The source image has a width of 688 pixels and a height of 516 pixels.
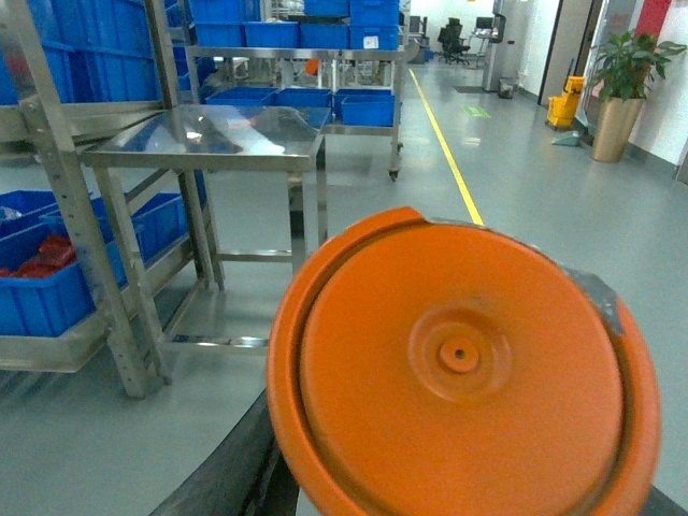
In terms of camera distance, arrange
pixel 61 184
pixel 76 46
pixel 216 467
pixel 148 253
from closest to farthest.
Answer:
pixel 216 467, pixel 61 184, pixel 76 46, pixel 148 253

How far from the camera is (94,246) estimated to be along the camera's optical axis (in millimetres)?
1070

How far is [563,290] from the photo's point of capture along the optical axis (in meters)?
0.07

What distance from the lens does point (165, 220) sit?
1.69 meters

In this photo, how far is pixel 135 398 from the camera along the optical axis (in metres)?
1.38

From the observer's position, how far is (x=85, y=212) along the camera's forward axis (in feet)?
3.38

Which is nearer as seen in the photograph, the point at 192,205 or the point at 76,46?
the point at 76,46

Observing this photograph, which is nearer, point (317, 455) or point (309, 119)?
point (317, 455)

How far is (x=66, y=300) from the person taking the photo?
108.6 centimetres

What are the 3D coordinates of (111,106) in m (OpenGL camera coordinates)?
(-0.679, 0.457, -1.213)

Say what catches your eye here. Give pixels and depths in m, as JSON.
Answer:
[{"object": "orange cap", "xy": [463, 366], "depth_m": 0.073}]

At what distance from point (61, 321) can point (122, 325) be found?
0.16m

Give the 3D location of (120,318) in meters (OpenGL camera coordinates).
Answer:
(-0.646, -0.142, -1.206)

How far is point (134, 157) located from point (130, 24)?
612 millimetres

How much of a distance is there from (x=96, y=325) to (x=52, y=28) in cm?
79.6

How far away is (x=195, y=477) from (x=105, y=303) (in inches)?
49.71

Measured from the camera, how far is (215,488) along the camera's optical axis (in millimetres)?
64

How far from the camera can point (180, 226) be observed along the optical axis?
5.974 feet
